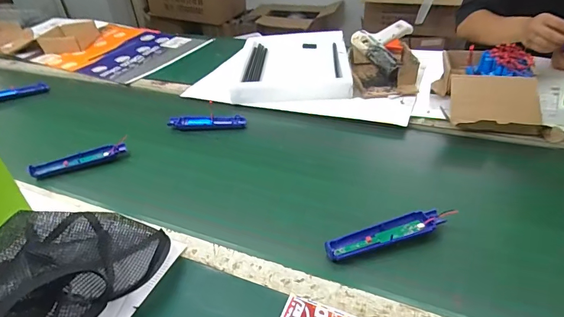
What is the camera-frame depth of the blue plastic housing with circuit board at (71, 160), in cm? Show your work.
Edge pixels: (29, 174), (127, 148)
Real span across the view ≈ 19.8 cm
Span in the image = √((127 - 29)² + (174 - 148)²) = 101 px
Focal length ≈ 370 px
Distance = focal length · real span / span in the image = 370 · 19.8 / 101 = 72.5 cm
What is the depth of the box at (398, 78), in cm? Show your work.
Edge pixels: (349, 63), (420, 63)
Real span across the view ≈ 17.3 cm
Span in the image = 420 - 349 = 71 px
Distance = focal length · real span / span in the image = 370 · 17.3 / 71 = 90.2 cm
